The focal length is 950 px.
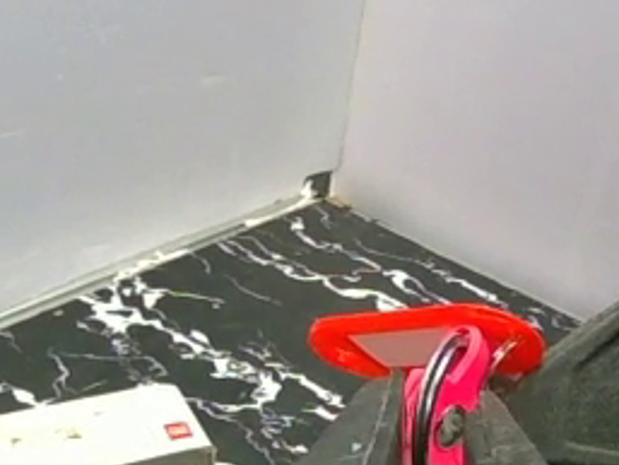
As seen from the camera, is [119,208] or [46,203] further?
[119,208]

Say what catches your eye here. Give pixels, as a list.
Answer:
- keyring [444,413]

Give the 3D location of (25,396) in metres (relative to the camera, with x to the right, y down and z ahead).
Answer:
(-0.156, 0.092, 0.545)

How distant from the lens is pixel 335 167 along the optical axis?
89.1 centimetres

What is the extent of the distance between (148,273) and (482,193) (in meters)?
0.285

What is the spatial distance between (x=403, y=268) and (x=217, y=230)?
0.483ft

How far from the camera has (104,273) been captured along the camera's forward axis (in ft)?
2.212

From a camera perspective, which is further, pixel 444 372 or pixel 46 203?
pixel 46 203

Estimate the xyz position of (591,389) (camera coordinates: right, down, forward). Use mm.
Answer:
(50, 28, 163)

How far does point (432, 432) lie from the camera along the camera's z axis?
0.147 metres

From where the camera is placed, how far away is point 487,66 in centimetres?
75.6

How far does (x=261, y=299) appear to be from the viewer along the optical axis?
669 millimetres

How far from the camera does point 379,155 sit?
85.8cm

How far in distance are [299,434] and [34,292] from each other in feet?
0.695

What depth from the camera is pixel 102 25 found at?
633mm

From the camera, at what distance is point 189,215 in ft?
2.464

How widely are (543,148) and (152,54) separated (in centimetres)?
30.2

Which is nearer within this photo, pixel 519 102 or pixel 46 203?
pixel 46 203
